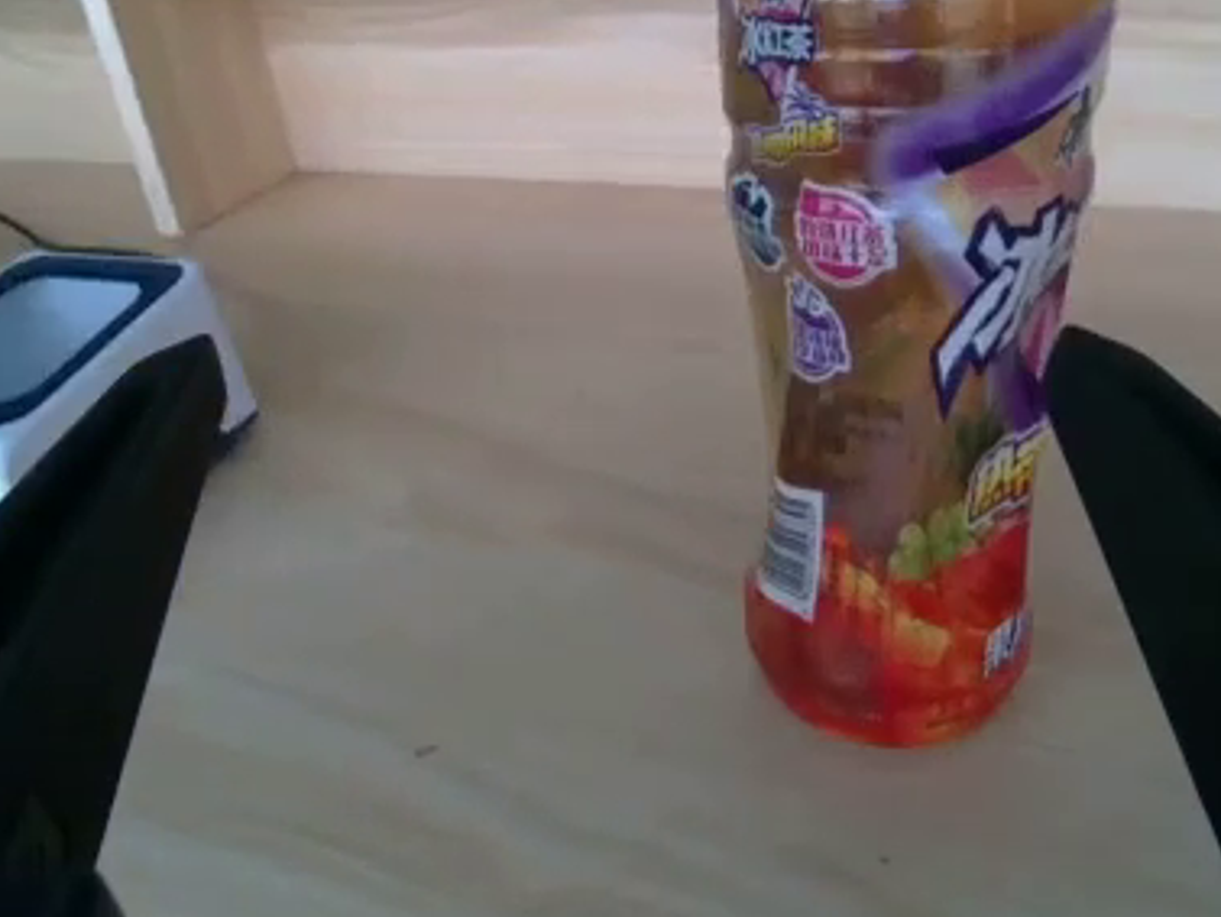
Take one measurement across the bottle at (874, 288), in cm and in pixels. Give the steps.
Real span ≈ 5.7 cm
Opposite edges: (746, 288), (1067, 288)
Span in pixels = 1067 - 746 = 321 px
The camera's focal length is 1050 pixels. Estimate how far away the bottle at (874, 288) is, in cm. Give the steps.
Distance from the camera = focal length × real span / span in pixels = 1050 × 5.7 / 321 = 18.6 cm
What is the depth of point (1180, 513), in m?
0.10
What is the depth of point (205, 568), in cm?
36.4
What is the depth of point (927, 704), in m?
0.23
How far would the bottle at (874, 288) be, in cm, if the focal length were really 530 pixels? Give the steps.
Distance from the camera = focal length × real span / span in pixels = 530 × 5.7 / 321 = 9.4 cm
